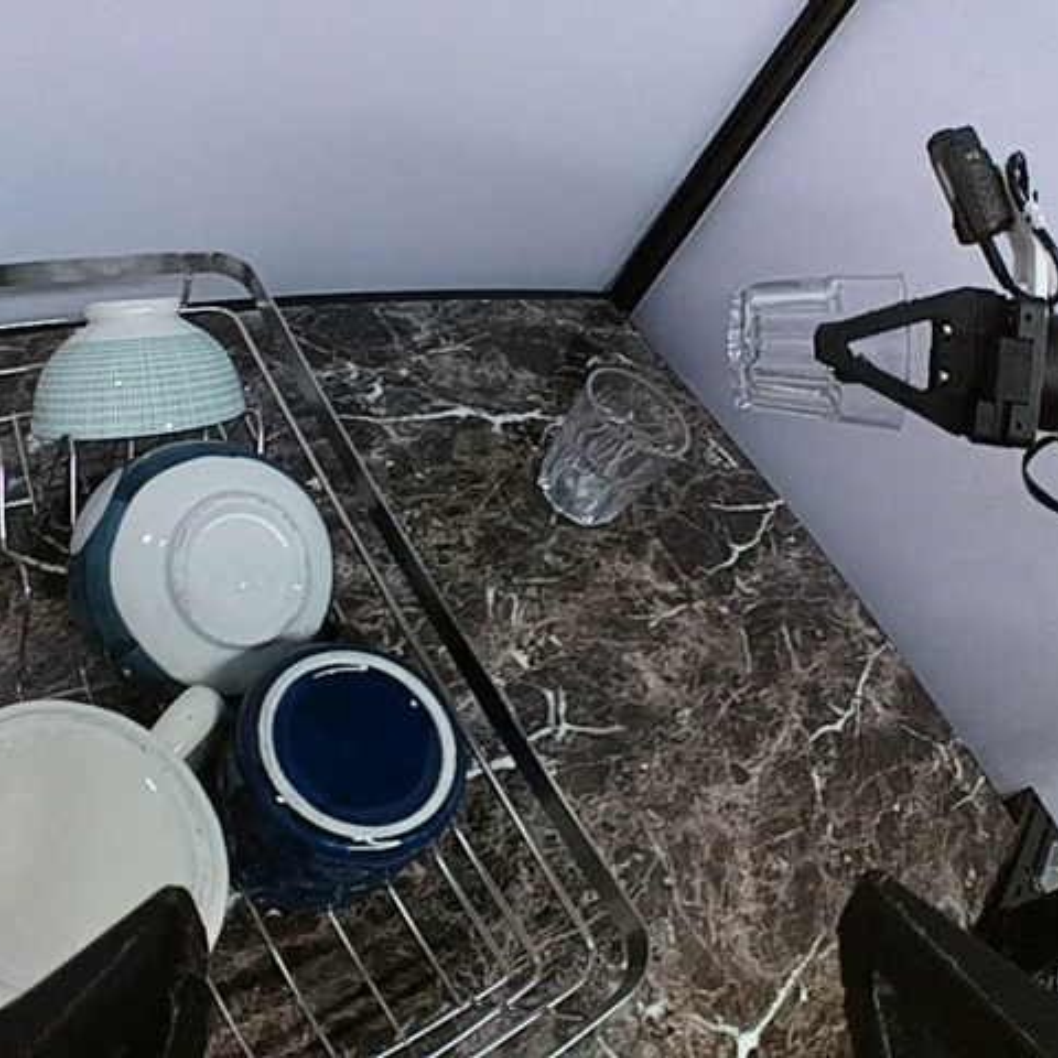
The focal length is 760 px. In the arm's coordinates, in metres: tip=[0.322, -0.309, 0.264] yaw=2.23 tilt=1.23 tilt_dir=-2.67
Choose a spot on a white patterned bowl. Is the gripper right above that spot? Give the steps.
White patterned bowl: pixel (137, 373)
Spot straight below the gripper: (244, 1037)
Gap right in the image ≈ -0.117 m
Gap up in the image ≈ 0.231 m
Image right, in the arm's axes = (cos(yaw), sin(yaw)) = (cos(2.23), sin(2.23)) = (-0.612, 0.790)
Image up, in the arm's axes = (-sin(yaw), cos(yaw)) = (-0.790, -0.612)
Move = gap right * image right + gap up * image up = -0.117 * (-0.612, 0.790) + 0.231 * (-0.790, -0.612) = (-0.111, -0.234) m
Target = tip + move = (0.322, -0.309) + (-0.111, -0.234) = (0.211, -0.543) m
Distance to move = sqrt((-0.111)^2 + (-0.234)^2) = 0.259 m
Lined up (within 0.02 m)? 0.259 >= 0.02, so no
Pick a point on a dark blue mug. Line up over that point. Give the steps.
Dark blue mug: pixel (342, 761)
Spot straight below the gripper: (244, 1037)
Gap right in the image ≈ 0.004 m
Gap up in the image ≈ 0.087 m
Image right, in the arm's axes = (cos(yaw), sin(yaw)) = (cos(2.23), sin(2.23)) = (-0.612, 0.790)
Image up, in the arm's axes = (-sin(yaw), cos(yaw)) = (-0.790, -0.612)
Move = gap right * image right + gap up * image up = 0.004 * (-0.612, 0.790) + 0.087 * (-0.790, -0.612) = (-0.071, -0.050) m
Target = tip + move = (0.322, -0.309) + (-0.071, -0.050) = (0.251, -0.359) m
Distance to move = sqrt((-0.071)^2 + (-0.050)^2) = 0.087 m
Lined up before the move (within 0.02 m)? 0.087 >= 0.02, so no
